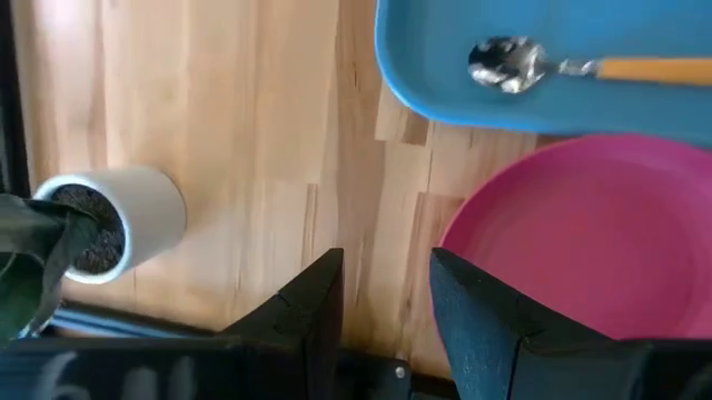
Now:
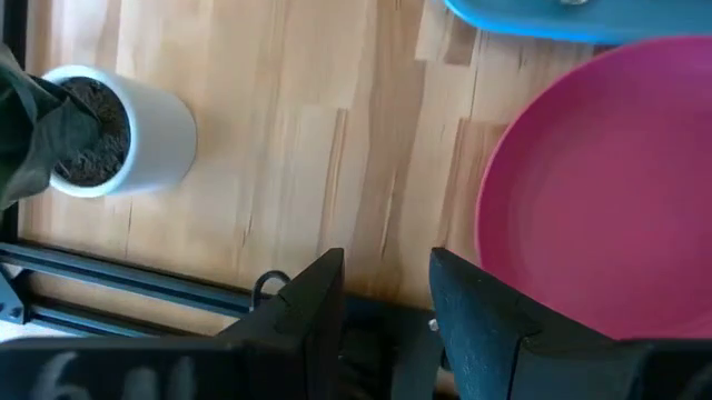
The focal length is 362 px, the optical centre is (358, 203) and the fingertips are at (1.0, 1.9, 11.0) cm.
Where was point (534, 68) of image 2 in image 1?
[484, 147]
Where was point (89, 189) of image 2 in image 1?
[96, 276]
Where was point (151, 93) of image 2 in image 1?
[140, 177]
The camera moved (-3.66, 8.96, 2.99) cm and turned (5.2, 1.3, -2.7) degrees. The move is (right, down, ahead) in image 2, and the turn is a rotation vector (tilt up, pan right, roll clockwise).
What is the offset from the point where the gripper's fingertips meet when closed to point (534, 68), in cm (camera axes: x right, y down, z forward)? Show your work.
In image 1: (484, 147)
Lens distortion: small
Without the rotation = (484, 147) rotated by (-5.2, -1.3, 2.7) degrees = (475, 186)
Shift in y = 186 − 68 = 118 px
Pixels from centre = 186 − 203 = -17 px
Depth = (focal length × move down − pixels from centre × move ahead) / shift = (362 × 8.96 − (-17) × 2.99) / 118 = (3243.52 − (-50.83)) / 118 = 3294.35 / 118 = 27.9 cm
Right of the camera ≈ 13.8 cm
Down from the camera ≈ -10.5 cm
Offset = (right, down, depth) − fingertips = (13.8, -10.5, 27.9) − (1.0, 1.9, 11.0) = (12.8, -12.4, 16.9) cm
Is that point where the fingertips would close? no
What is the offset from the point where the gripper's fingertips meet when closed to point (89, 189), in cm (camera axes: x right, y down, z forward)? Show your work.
In image 1: (96, 276)
Lens distortion: small
Without the rotation = (96, 276) rotated by (-5.2, -1.3, 2.7) degrees = (73, 299)
Shift in y = 299 − 189 = 110 px
Pixels from centre = 299 − 203 = 96 px
Depth = (focal length × move down − pixels from centre × move ahead) / shift = (362 × 8.96 − 96 × 2.99) / 110 = (3243.52 − 287.04) / 110 = 2956.48 / 110 = 26.9 cm
Right of the camera ≈ -20.3 cm
Down from the camera ≈ -1.0 cm
Offset = (right, down, depth) − fingertips = (-20.3, -1.0, 26.9) − (1.0, 1.9, 11.0) = (-21.3, -2.9, 15.9) cm
Is that point where the fingertips would close? no
